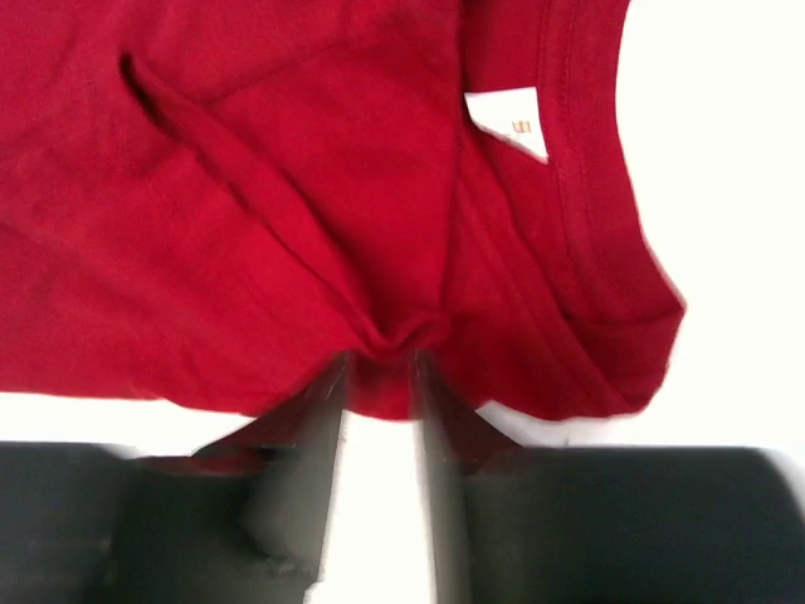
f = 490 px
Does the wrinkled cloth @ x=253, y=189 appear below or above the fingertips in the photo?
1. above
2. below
1.
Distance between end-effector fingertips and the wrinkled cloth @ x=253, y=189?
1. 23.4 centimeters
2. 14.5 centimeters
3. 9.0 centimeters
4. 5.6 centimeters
3.
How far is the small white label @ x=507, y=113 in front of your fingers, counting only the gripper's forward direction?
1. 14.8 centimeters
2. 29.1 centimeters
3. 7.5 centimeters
3.
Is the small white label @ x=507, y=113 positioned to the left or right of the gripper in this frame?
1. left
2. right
2.
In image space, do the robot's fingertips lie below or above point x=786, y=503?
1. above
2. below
1.
